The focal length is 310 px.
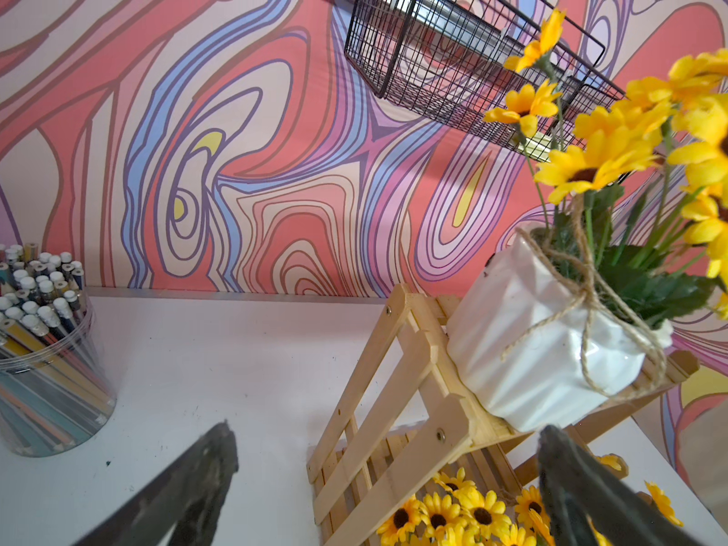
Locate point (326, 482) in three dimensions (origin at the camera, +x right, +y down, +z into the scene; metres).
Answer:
(-0.037, 0.200, 0.315)

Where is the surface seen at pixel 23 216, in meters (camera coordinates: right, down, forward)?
(-0.417, -0.066, 0.399)

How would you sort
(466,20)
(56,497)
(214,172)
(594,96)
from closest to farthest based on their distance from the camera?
(56,497) → (466,20) → (214,172) → (594,96)

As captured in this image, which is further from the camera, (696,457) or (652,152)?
(696,457)

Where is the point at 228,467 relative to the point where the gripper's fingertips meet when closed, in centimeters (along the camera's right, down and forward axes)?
(-4.6, 0.6, 0.0)

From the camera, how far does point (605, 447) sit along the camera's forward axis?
55.5cm

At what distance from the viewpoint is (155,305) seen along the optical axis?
473mm

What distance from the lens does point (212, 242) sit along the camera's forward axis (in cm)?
49.0

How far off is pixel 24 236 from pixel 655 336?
0.629 m

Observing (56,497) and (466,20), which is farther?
(466,20)

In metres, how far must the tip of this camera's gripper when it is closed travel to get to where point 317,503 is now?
0.310

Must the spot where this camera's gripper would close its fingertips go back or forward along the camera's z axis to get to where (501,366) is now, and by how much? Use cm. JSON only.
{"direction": "forward", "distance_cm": 5.9}

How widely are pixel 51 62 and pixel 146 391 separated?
343mm

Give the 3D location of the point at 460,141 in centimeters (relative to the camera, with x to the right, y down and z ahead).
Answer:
(16.6, -20.9, 50.8)

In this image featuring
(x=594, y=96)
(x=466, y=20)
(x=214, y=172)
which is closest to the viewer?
(x=466, y=20)

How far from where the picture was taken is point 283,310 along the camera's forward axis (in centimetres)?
54.4

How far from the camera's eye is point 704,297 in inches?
4.94

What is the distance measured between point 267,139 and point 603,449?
2.498ft

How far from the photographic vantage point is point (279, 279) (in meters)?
0.573

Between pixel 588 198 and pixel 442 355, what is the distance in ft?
0.373

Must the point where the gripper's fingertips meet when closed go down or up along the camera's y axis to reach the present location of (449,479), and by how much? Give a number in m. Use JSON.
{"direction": "down", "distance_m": 0.112}

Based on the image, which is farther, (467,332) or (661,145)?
(467,332)

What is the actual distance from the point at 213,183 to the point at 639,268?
0.469 meters

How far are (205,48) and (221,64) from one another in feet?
0.063

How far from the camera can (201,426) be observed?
0.377 meters

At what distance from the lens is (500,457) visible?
0.448 metres

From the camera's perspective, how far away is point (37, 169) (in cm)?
37.2
